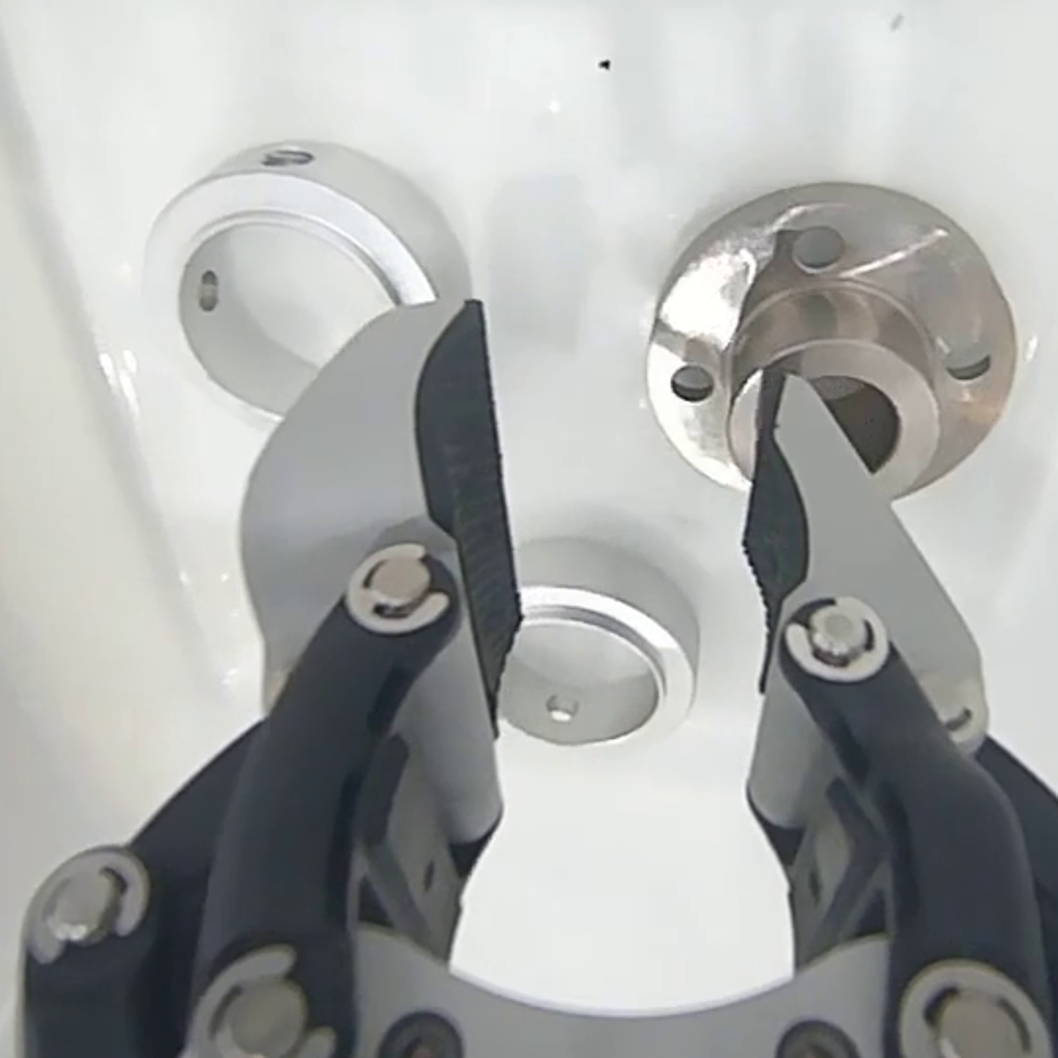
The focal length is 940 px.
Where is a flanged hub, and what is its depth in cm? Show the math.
Location: (881, 282)
Edges: (652, 325), (1017, 349)
Size in the image = sqrt((1017 - 652)^2 + (349 - 325)^2) = 366 px
Physical size ≈ 5.5 cm
Distance = focal length * physical size / size in the image = 940 * 5.5 / 366 = 14.1 cm
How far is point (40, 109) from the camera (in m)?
0.147
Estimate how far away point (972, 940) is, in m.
0.065
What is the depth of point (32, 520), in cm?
20.1
